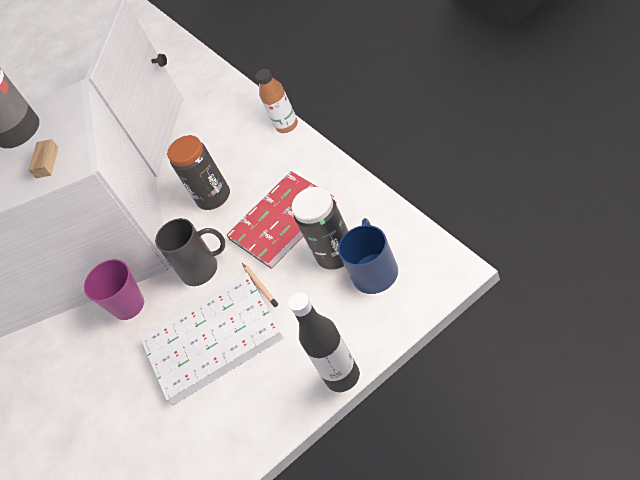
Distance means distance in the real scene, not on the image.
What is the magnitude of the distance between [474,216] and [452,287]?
129.0 centimetres

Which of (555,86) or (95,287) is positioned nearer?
(95,287)

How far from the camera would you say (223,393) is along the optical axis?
1.545m

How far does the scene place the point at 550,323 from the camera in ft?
8.206

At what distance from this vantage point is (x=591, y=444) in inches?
89.46

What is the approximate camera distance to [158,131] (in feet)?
6.283

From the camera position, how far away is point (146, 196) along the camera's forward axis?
1774 mm

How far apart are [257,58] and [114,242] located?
2.019 m

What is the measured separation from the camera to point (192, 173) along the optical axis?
1.713m

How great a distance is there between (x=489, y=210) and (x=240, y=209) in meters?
1.207

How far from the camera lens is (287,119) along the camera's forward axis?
6.053ft

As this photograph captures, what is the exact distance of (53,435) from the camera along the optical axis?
1.599 m

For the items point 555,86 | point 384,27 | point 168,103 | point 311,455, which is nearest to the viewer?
point 168,103

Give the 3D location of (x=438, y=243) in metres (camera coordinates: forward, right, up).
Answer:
(1.595, 0.207, -0.006)

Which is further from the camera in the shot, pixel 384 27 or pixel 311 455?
pixel 384 27

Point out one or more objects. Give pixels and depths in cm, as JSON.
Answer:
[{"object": "jar", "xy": [198, 172], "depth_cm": 171.6}, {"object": "block", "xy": [43, 158], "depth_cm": 154.8}]

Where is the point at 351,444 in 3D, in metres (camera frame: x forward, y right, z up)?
(2.466, 0.085, -0.551)

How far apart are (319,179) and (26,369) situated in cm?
65.6
